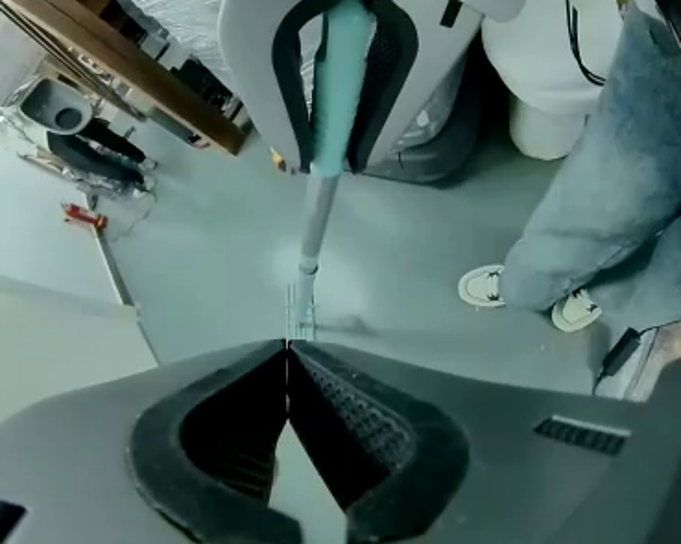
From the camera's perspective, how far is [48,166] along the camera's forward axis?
2.705 metres

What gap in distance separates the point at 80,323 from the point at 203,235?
94.5 centimetres

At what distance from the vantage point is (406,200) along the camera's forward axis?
42.85 inches

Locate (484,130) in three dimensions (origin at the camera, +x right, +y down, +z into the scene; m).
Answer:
(0.600, -0.535, 0.992)

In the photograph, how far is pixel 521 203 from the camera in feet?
2.977

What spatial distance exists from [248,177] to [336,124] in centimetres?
160.7

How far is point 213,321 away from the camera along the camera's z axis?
1404 mm

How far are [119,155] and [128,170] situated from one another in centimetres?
16.9

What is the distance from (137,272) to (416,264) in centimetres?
205.0

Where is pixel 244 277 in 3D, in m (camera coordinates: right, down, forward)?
(-0.484, 0.039, 1.376)

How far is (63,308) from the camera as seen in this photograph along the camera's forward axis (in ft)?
3.911

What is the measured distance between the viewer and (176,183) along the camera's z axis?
1918 millimetres

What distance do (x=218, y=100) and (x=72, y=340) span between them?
1.726 metres

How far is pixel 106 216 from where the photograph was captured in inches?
97.13

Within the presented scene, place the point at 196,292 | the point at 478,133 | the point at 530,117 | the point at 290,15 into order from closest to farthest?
the point at 290,15, the point at 530,117, the point at 478,133, the point at 196,292

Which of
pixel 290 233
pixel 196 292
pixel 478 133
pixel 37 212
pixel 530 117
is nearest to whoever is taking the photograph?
pixel 530 117

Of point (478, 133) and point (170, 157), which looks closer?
point (478, 133)

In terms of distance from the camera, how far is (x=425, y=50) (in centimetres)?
9.2

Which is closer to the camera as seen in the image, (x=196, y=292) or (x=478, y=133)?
(x=478, y=133)

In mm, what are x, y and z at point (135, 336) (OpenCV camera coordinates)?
(-1297, 486, 1540)

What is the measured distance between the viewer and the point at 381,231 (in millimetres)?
1111

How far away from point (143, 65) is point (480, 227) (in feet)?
5.487

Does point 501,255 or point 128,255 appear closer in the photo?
point 501,255
